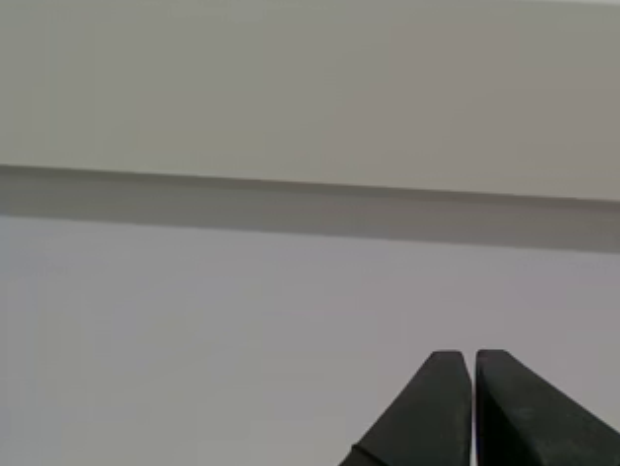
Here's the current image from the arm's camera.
Report the depth value at the spot at (587, 247). Reply in plain English.
Around 52.0 centimeters.

the spot at (170, 251) vs the spot at (243, 12), which is further away
Reply in plain English.
The spot at (170, 251).

Is the distance from the camera to the spot at (368, 384) greater than the distance to the spot at (285, 87)?
yes

Is the spot at (97, 10) less than 36 centimeters away from where the picture was taken?
no

How far is the spot at (170, 251) to the spot at (285, 87)? Reply in plain English.
About 15.5 centimeters, straight-line.

For this image, determine the depth of the spot at (182, 287). Reply in plain English.
Its depth is about 56.5 centimeters.

If you stretched a string from the spot at (182, 287) straight to the spot at (243, 12), how long would it be? Reply in plain English.
Close to 20.1 centimeters.

